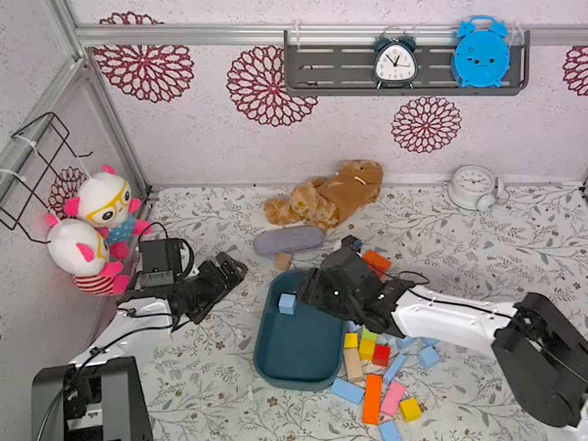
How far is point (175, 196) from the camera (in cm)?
122.4
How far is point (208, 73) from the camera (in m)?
1.032
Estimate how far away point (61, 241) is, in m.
0.855
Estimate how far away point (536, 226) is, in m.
1.157
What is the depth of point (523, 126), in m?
1.152
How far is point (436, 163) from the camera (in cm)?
124.4
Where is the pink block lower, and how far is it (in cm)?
(396, 391), 88.8 cm
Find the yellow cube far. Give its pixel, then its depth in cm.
(411, 411), 85.6 cm
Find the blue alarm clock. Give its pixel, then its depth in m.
(481, 56), 0.916 m
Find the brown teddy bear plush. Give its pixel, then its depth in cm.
(327, 201), 107.8 cm
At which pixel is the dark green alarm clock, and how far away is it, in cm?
(395, 59), 91.8 cm
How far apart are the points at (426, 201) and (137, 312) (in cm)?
79.4
